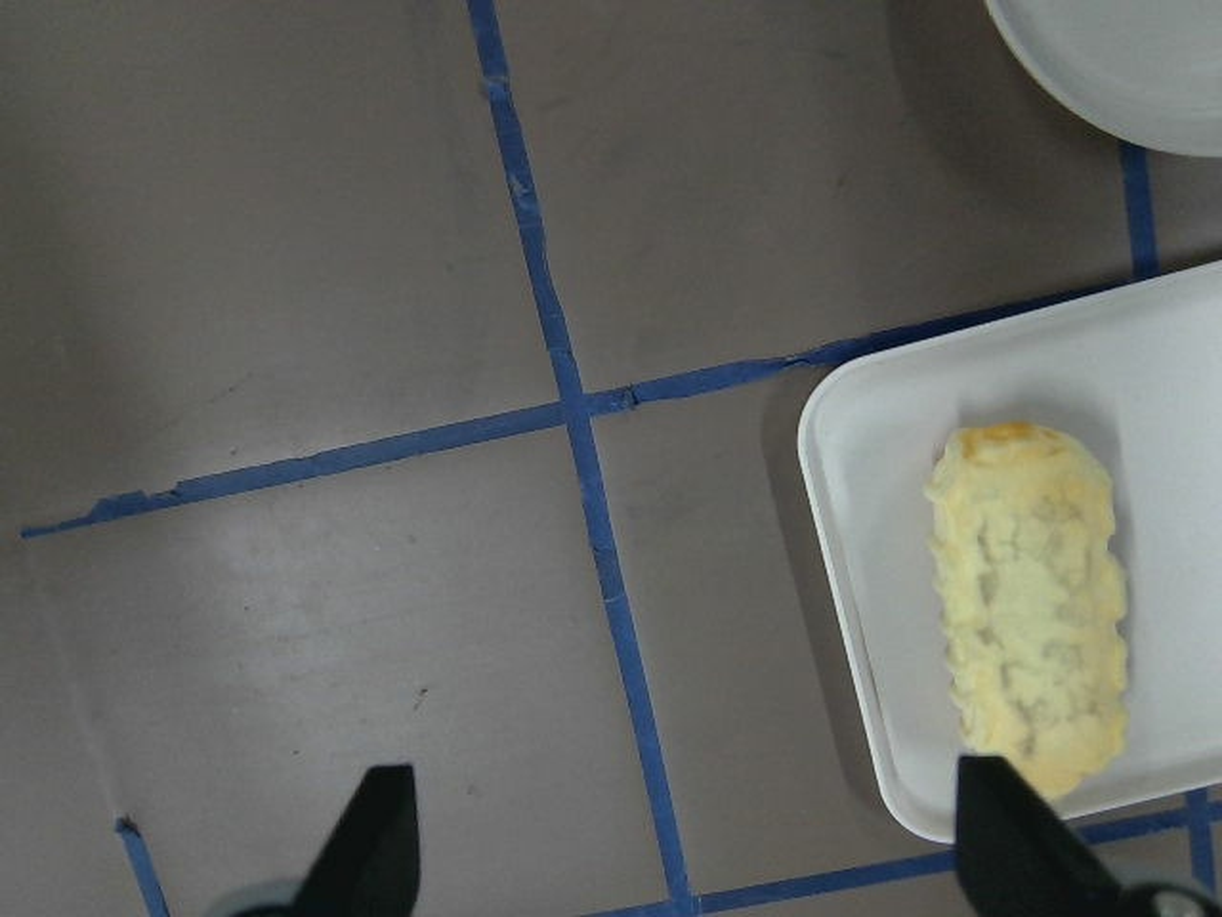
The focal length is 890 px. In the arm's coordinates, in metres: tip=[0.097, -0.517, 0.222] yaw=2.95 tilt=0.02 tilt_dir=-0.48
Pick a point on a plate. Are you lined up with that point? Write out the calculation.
Plate: pixel (1117, 367)
Going straight down, the gripper lands at: (654, 538)
Error right in the picture ≈ 0.189 m
Error up in the picture ≈ 0.069 m
Picture right, in the arm's axes = (cos(yaw), sin(yaw)) = (cos(2.95), sin(2.95)) = (-0.982, 0.190)
Picture up, in the arm's axes = (-sin(yaw), cos(yaw)) = (-0.190, -0.982)
Move = error right · picture right + error up · picture up = 0.189 · (-0.982, 0.190) + 0.069 · (-0.190, -0.982) = (-0.199, -0.032) m
Goal = tip + move = (0.097, -0.517) + (-0.199, -0.032) = (-0.102, -0.549) m
Length of the move = √((-0.199)² + (-0.032)²) = 0.202 m
Lined up (within 0.02 m)? 0.202 ≥ 0.02, so no
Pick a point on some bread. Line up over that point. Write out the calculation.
Bread: pixel (1028, 583)
Going straight down, the gripper lands at: (654, 538)
Error right in the picture ≈ 0.141 m
Error up in the picture ≈ -0.011 m
Picture right, in the arm's axes = (cos(yaw), sin(yaw)) = (cos(2.95), sin(2.95)) = (-0.982, 0.190)
Picture up, in the arm's axes = (-sin(yaw), cos(yaw)) = (-0.190, -0.982)
Move = error right · picture right + error up · picture up = 0.141 · (-0.982, 0.190) + (-0.011) · (-0.190, -0.982) = (-0.136, 0.038) m
Goal = tip + move = (0.097, -0.517) + (-0.136, 0.038) = (-0.039, -0.479) m
Length of the move = √((-0.136)² + 0.038²) = 0.141 m
Lined up already (within 0.02 m)? 0.141 ≥ 0.02, so no
